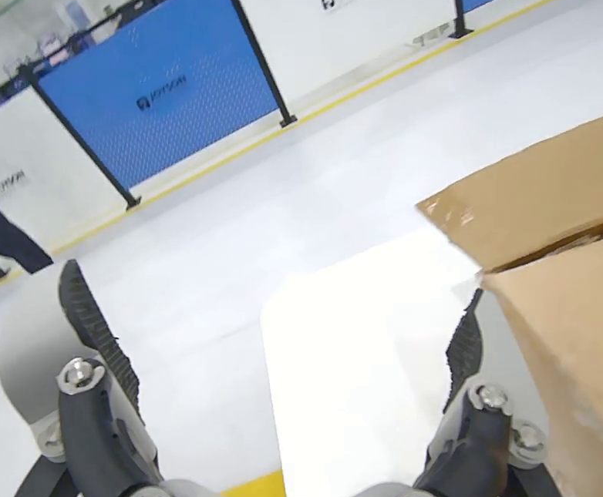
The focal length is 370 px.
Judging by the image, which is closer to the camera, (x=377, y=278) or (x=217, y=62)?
(x=377, y=278)

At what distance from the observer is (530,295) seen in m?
0.230

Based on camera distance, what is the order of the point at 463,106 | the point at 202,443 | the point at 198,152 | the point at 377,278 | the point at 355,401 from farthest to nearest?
the point at 198,152 → the point at 463,106 → the point at 202,443 → the point at 377,278 → the point at 355,401

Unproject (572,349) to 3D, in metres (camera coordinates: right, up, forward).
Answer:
(0.147, -0.055, 0.200)

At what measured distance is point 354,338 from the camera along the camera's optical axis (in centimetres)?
44.0

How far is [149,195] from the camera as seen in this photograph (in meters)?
2.801

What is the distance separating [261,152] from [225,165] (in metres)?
0.283

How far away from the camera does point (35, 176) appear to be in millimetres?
2535

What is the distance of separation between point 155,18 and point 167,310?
5.936ft

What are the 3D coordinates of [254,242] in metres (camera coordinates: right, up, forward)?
(-0.235, 0.029, 1.839)

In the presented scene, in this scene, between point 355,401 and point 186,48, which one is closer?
point 355,401

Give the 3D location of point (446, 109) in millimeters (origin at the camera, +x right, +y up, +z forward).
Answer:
(777, 746, 2066)

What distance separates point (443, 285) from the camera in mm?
455

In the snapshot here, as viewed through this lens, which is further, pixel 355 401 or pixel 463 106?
pixel 463 106

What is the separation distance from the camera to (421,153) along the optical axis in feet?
6.082

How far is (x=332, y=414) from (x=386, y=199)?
1414mm

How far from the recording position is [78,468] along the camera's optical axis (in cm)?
6.5

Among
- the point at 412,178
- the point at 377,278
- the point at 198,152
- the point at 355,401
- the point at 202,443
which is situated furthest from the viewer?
the point at 198,152

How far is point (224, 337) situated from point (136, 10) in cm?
212.9

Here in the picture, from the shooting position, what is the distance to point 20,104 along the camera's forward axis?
2.282 m

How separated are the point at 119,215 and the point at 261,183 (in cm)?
128.5

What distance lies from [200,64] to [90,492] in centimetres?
277.7

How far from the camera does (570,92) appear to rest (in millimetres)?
1774
